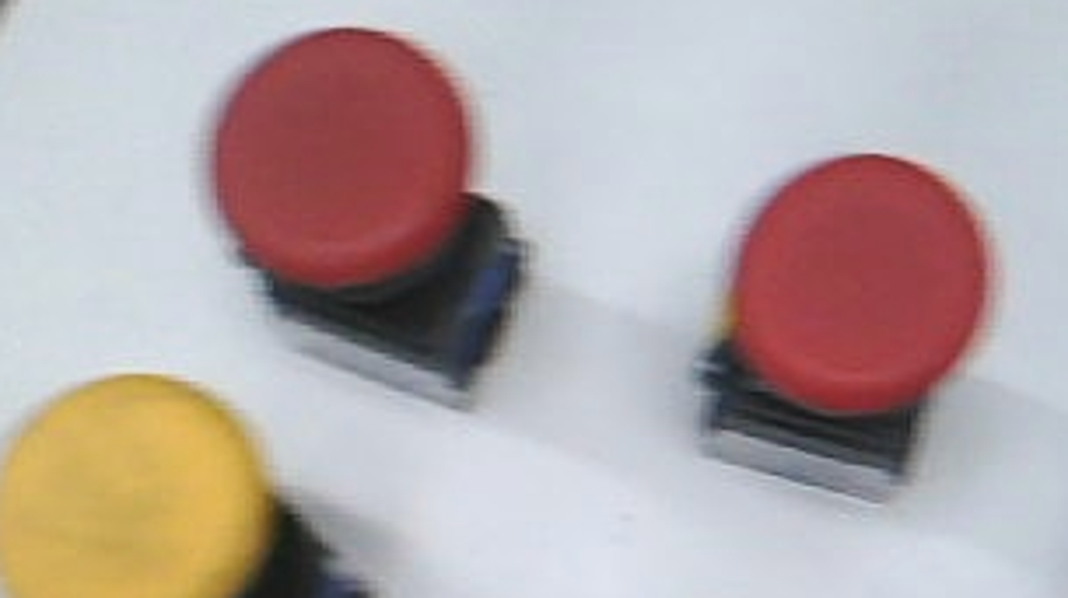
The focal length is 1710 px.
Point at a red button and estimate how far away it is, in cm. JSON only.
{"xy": [341, 148], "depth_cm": 24.2}
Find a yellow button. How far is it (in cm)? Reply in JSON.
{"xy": [131, 508], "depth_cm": 23.1}
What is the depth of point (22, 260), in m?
0.314
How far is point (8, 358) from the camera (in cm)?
31.0
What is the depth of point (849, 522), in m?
0.311
